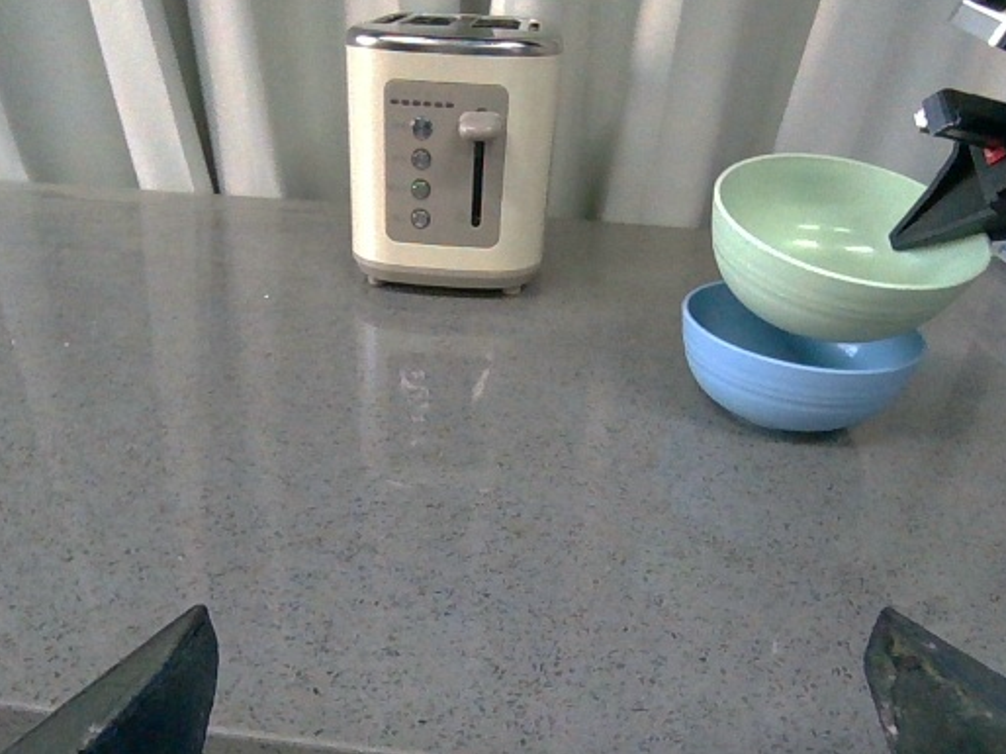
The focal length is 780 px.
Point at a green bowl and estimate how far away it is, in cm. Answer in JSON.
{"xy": [803, 224], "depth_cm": 46.5}
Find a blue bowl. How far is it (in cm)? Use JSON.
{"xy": [772, 377], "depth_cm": 40.0}
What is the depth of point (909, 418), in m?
0.468
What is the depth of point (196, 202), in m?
0.838
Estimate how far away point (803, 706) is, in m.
0.277
